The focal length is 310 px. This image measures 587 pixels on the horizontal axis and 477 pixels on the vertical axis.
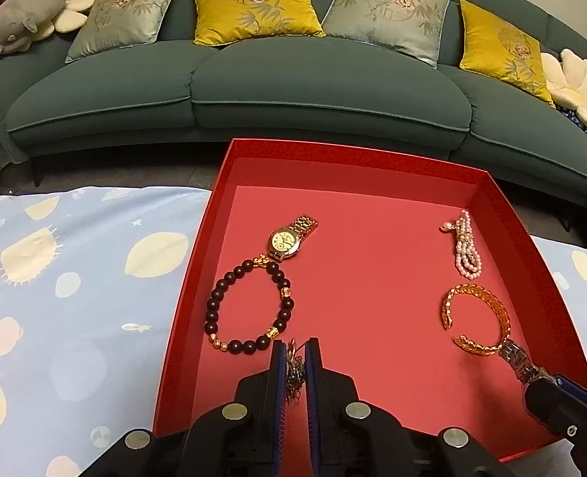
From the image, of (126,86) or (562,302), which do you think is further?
(126,86)

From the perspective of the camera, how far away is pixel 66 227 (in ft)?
0.76

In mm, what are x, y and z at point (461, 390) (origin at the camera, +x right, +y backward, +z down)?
(105, -159, 92)

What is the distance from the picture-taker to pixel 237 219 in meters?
0.25

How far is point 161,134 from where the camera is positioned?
764mm

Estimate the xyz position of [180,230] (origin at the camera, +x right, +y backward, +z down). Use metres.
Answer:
(-0.089, -0.239, -0.007)

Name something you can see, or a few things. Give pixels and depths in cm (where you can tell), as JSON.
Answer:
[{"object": "dark bead bracelet", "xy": [250, 307]}, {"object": "gold watch", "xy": [290, 239], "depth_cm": 22.3}, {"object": "red tray", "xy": [214, 216], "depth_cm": 20.1}, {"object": "pink pearl bracelet", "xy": [465, 247]}, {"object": "orange-gold bangle", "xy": [478, 318]}, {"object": "silver metal watch", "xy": [518, 361], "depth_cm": 12.9}]

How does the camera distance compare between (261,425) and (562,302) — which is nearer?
(261,425)

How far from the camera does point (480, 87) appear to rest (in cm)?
74.8

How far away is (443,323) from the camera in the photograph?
19.4 cm

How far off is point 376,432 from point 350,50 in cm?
94.1

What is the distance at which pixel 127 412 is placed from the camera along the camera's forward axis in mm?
139

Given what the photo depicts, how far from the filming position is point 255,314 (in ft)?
0.62

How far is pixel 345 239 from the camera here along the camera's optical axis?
9.60 inches

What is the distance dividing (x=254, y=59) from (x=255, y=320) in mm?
723

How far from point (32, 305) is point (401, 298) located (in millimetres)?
280

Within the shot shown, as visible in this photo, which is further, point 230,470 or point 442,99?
point 442,99

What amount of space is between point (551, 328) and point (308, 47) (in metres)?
0.88
